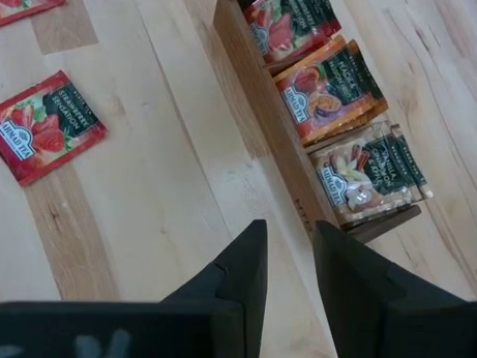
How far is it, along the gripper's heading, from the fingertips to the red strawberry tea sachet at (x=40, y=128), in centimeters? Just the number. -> 16.0
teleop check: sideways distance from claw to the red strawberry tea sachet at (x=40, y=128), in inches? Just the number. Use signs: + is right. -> -7.1
